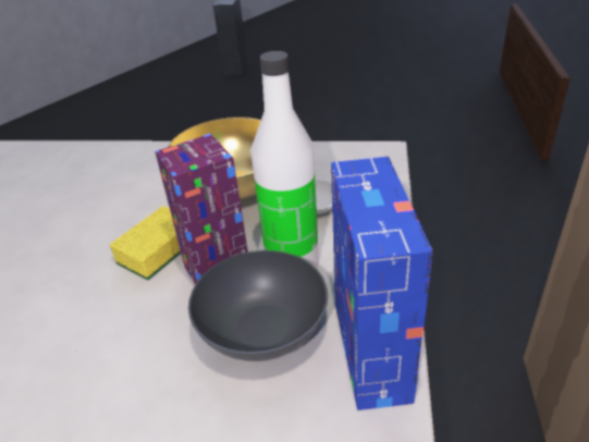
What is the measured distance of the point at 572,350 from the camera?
1.036 m

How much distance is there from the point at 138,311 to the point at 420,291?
39.7 centimetres

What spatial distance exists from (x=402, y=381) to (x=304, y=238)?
22.4 cm

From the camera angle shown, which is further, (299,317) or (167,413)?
(299,317)

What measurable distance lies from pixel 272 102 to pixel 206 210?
0.504 feet

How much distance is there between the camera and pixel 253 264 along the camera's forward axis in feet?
2.288

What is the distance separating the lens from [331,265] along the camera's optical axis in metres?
0.745

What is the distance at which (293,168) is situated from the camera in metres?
0.617

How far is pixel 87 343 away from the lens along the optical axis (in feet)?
2.171

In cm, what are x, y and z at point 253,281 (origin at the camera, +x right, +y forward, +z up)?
(-5.4, 69.9, -7.9)

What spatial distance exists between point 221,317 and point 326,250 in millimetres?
188

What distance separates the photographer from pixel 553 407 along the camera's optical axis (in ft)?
3.716

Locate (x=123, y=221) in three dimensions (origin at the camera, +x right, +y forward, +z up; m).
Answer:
(-0.277, 0.857, -0.001)

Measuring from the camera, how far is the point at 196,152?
24.80 inches

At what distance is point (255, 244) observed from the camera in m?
0.791

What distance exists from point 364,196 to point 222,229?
0.232 metres

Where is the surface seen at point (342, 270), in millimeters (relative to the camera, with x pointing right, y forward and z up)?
(50, 557, -52)

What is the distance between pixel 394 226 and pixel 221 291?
0.297 meters

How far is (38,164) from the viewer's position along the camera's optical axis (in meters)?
1.018
